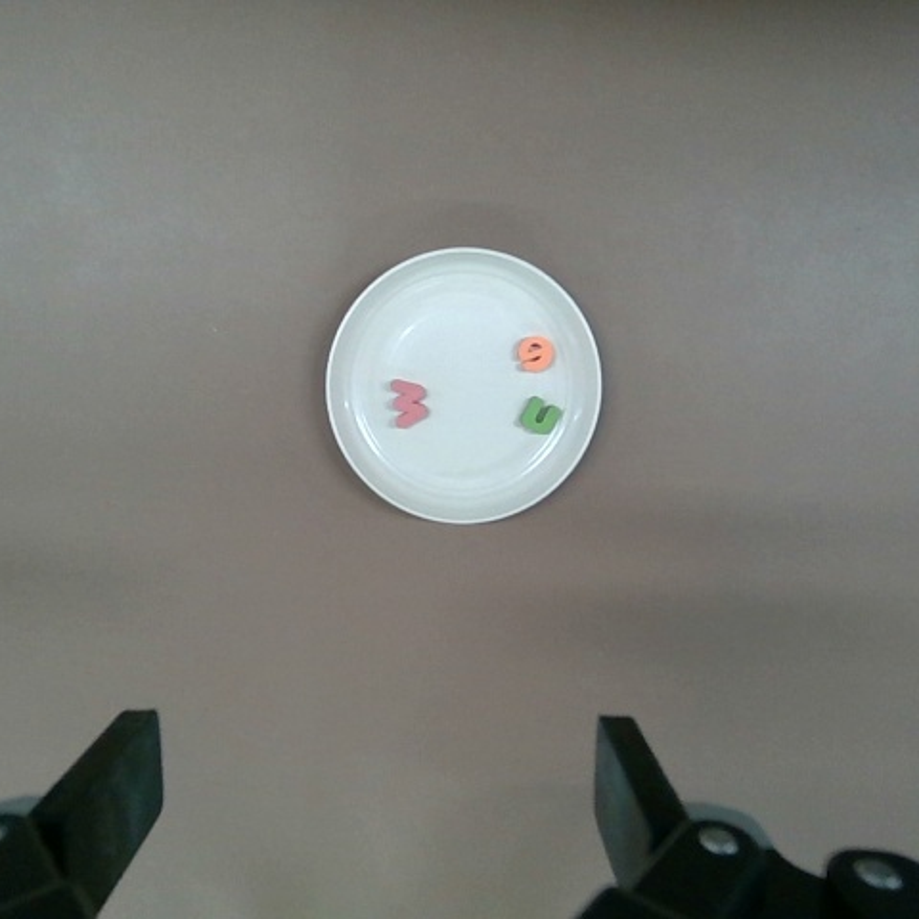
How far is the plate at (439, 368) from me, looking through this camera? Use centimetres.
55.0

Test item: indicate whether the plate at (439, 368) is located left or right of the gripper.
right

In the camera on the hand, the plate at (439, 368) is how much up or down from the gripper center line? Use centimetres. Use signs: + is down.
-8.4

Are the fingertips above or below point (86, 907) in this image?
above

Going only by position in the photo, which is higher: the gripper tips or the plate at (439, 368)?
the plate at (439, 368)

